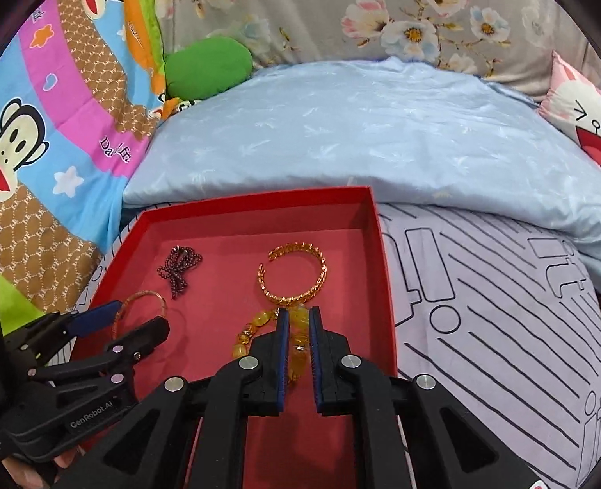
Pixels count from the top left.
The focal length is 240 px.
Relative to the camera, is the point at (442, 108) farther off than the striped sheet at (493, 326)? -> Yep
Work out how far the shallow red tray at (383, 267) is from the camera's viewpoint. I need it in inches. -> About 5.3 inches
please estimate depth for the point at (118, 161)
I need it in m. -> About 0.352 metres
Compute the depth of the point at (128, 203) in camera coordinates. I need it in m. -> About 0.314 metres
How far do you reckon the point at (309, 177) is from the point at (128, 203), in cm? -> About 29.5 centimetres
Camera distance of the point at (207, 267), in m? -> About 0.219 metres
